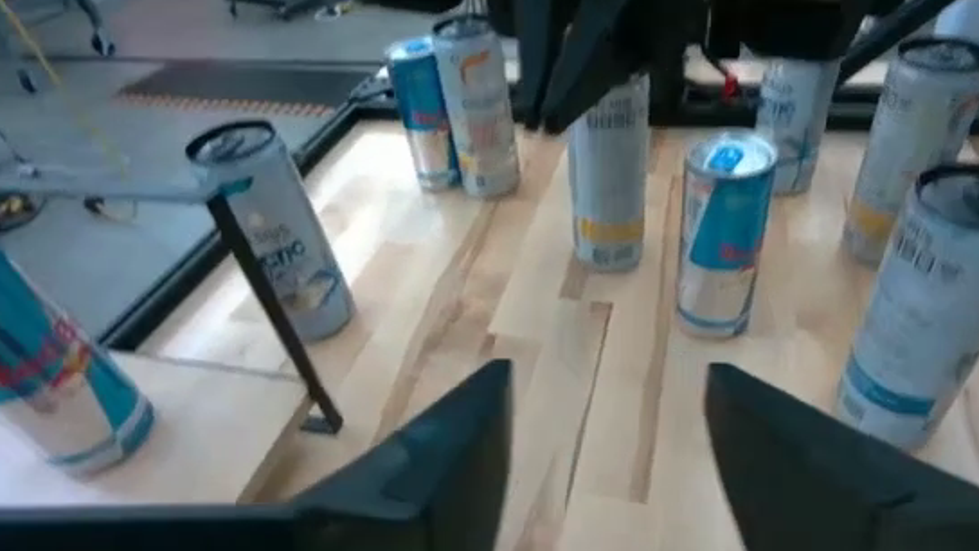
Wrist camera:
| TCP advance needed to reach the blue-topped can at x=729, y=161 | 24.0 centimeters |
| the pale can at x=978, y=216 offset from fingertips along pointing direction | 14.0 centimeters |
| the pale can at x=978, y=216 left/right of gripper | right |
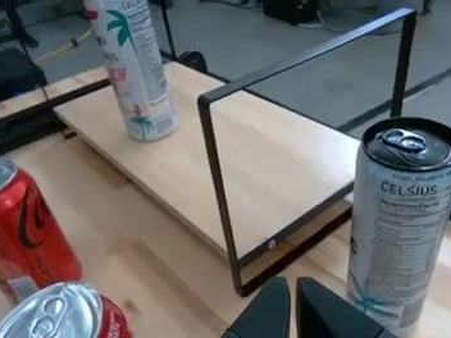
| TCP advance needed to reach the white palm-print can at x=135, y=51 | 35.4 centimeters |
| the pale can at x=410, y=151 offset from fingertips along pointing direction | 12.5 centimeters |
| the white palm-print can at x=135, y=51 left/right of gripper | left |
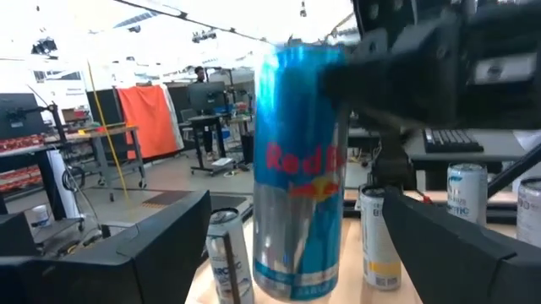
| TCP advance needed to reach the white can at x=382, y=265 | 23.4 centimeters |
| the white can at x=382, y=265 left/right of gripper | right |
